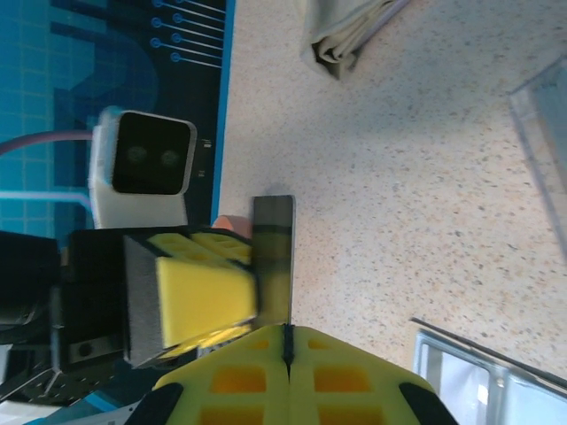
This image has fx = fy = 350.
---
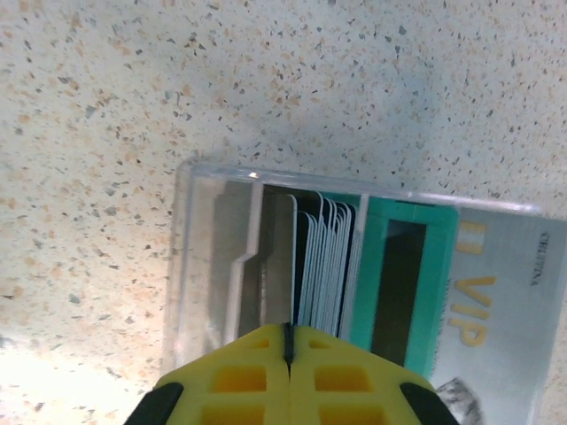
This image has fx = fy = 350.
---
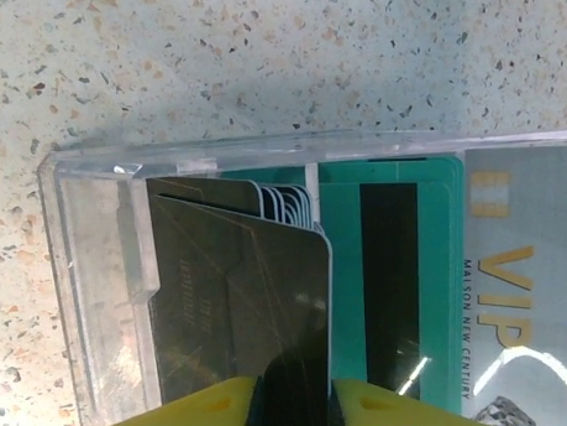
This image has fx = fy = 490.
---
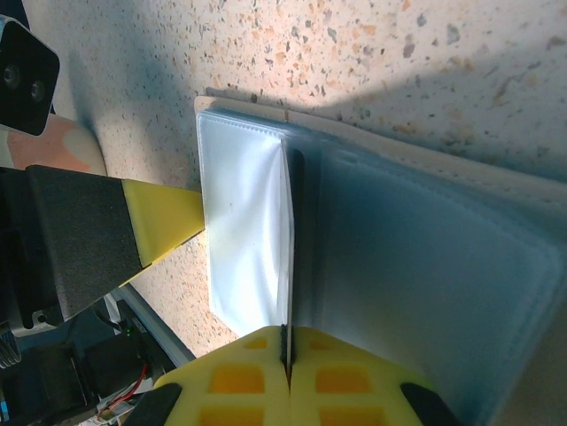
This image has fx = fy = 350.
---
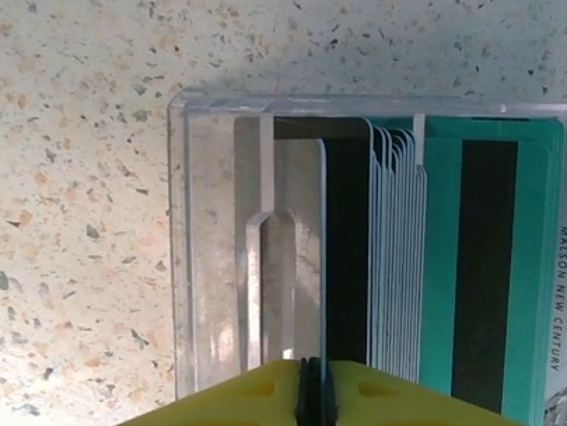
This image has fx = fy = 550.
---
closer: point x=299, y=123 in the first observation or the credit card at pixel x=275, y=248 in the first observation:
The credit card at pixel x=275, y=248 in the first observation
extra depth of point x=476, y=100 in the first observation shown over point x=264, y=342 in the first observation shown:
171mm
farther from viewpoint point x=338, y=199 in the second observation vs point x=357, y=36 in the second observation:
Point x=357, y=36 in the second observation
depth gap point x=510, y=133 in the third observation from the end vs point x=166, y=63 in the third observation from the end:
56mm
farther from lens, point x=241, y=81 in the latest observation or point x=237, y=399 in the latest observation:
Point x=241, y=81 in the latest observation
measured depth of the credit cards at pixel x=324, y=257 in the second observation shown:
106mm
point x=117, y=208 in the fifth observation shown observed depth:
156mm
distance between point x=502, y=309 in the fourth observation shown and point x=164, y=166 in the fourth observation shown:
197mm
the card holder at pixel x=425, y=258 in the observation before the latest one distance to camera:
77mm
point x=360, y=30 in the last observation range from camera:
163mm
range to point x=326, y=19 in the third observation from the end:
148mm
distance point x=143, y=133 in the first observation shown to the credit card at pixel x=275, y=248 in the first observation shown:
101mm
